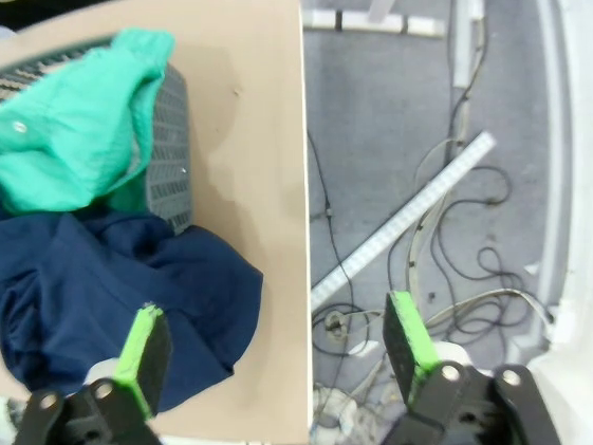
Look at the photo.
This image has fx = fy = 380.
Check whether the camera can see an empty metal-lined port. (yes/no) no
I'd like the distance from the camera to point <581, 226>. In feet, please. It's about 3.7 feet away.
